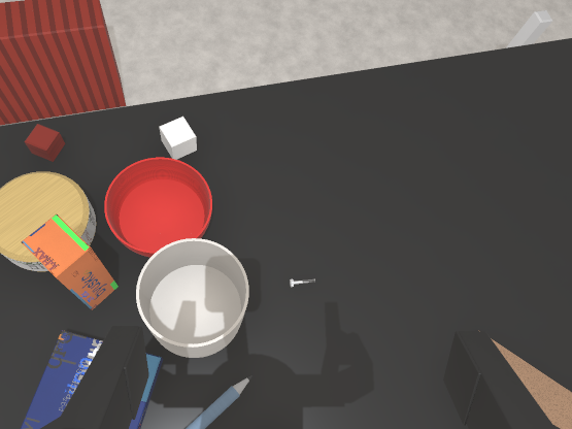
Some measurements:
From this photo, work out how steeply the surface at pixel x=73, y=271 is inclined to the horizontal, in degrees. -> 90
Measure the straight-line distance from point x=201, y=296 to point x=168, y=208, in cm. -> 9.1
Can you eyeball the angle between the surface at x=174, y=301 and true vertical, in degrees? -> 90
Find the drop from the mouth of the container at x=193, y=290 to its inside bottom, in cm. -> 6.0
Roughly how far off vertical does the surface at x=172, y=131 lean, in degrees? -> 90
